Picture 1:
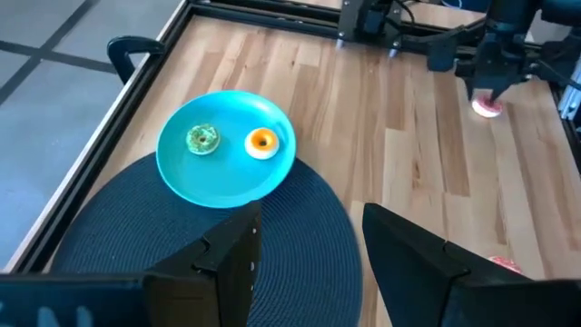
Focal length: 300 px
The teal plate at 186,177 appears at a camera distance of 43.0cm.
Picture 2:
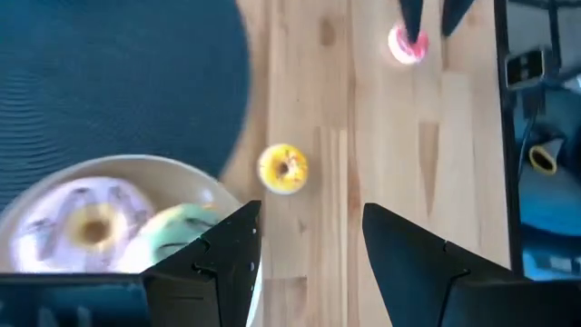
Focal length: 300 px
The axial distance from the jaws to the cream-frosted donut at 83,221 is 9.4cm.
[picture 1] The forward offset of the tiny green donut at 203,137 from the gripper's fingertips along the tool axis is 33.6cm.
